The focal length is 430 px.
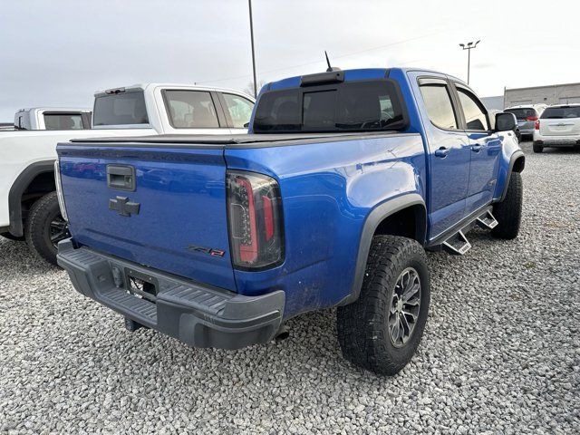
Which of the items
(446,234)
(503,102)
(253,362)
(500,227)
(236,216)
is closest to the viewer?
(236,216)

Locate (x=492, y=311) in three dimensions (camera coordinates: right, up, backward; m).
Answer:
(1.63, -0.76, -3.46)

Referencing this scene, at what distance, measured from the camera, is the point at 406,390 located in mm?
2568

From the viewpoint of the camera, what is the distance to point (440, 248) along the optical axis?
3.58 meters

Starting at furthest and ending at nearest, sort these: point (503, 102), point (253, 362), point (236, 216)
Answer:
point (503, 102)
point (253, 362)
point (236, 216)

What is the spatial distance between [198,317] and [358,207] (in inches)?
38.6

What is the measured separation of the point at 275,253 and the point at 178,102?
4707mm

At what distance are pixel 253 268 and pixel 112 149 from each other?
1115 millimetres

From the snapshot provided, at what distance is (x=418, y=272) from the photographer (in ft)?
9.23

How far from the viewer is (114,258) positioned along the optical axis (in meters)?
2.58

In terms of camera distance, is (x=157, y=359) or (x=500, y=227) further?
(x=500, y=227)

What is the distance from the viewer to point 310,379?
8.86 feet

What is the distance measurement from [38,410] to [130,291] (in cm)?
89

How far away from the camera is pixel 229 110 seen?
6.55 m

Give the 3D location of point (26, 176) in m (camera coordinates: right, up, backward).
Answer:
(-2.69, 0.42, -4.38)

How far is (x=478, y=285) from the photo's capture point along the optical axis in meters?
3.98

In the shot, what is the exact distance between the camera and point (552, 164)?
39.8 ft

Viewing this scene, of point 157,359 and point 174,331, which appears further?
point 157,359

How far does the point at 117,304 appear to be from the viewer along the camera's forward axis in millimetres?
2375

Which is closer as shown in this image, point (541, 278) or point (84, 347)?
point (84, 347)

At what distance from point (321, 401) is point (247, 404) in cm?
43

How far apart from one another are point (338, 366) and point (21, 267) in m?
4.11

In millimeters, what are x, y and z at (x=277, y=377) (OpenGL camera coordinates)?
(-78, -1020, -2736)
